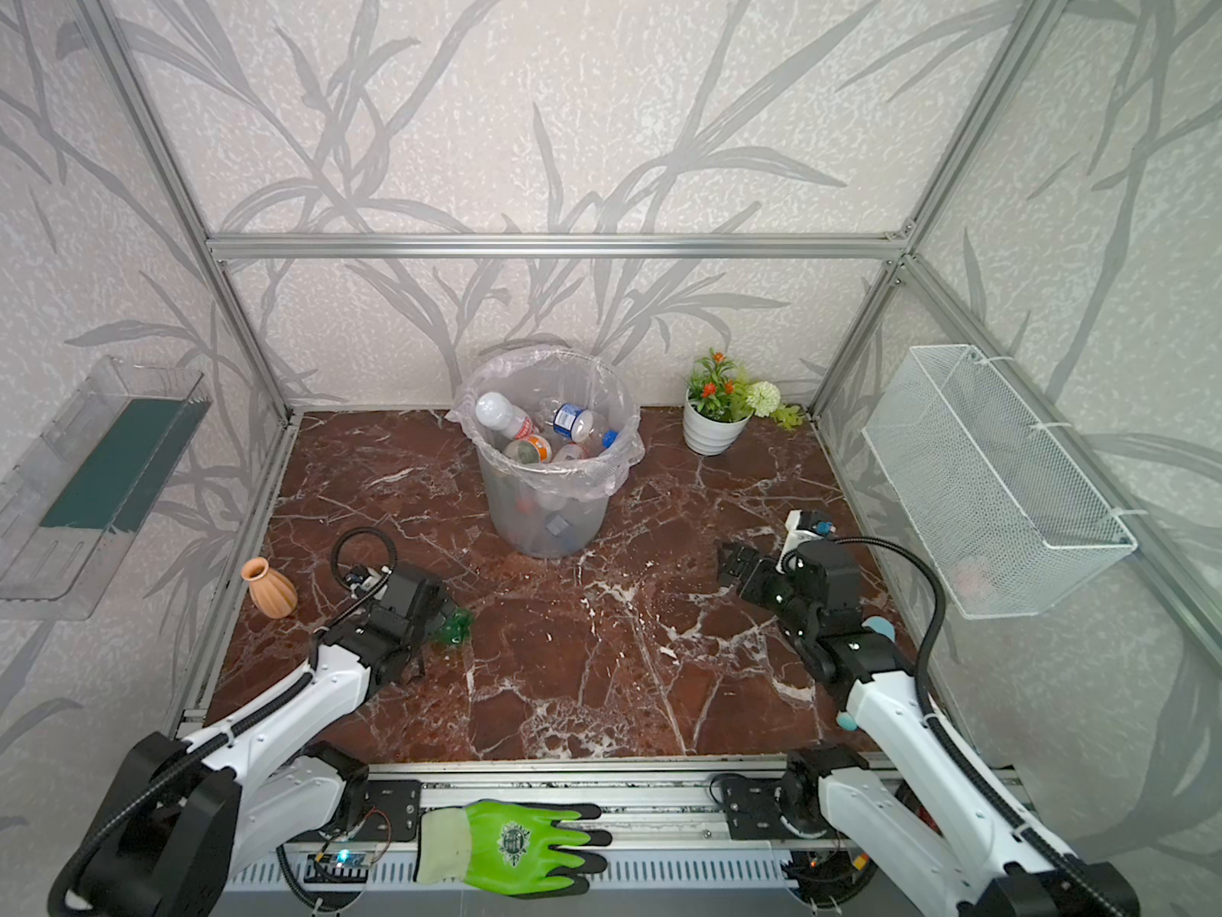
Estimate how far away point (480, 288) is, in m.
1.043
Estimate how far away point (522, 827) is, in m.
0.725
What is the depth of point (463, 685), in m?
0.860
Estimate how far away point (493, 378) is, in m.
0.911
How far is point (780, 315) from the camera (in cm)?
109.9
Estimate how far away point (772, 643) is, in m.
0.904
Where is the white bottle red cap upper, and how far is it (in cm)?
(495, 409), 87.2 cm
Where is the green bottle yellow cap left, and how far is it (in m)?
(461, 626), 0.876 m
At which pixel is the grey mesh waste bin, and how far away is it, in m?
(544, 520), 0.918 m
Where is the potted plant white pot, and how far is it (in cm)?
(704, 436), 109.4 cm
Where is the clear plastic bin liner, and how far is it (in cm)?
(525, 377), 93.6 cm
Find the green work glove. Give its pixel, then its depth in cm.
(490, 846), 71.4 cm
